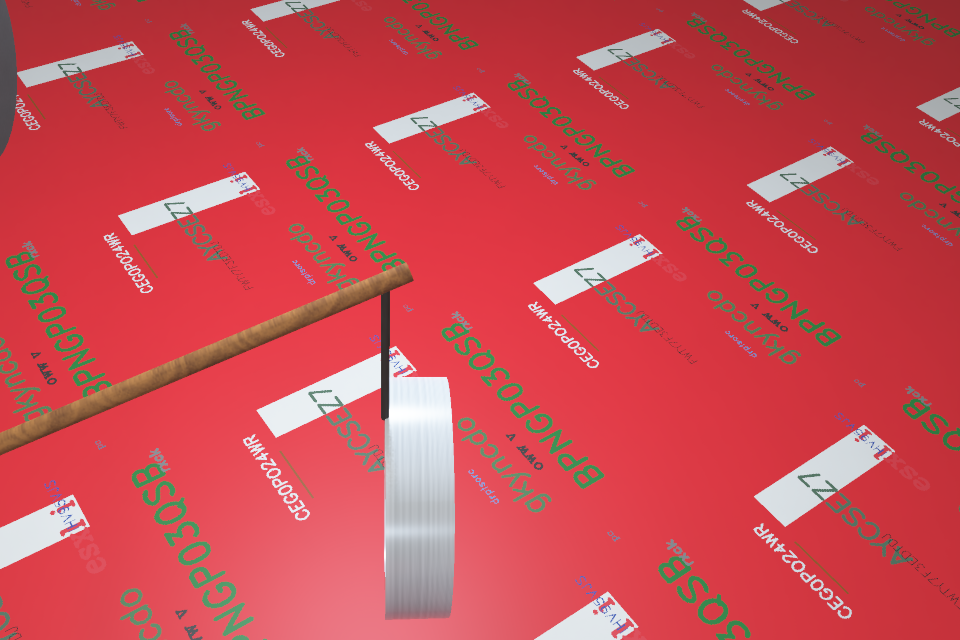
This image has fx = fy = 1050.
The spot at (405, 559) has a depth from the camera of 366mm.
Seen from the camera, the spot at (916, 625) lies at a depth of 641mm.
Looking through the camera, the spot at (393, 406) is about 382mm away.
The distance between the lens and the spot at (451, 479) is 367mm.
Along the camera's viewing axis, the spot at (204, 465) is 689mm out.
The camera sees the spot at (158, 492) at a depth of 672mm.
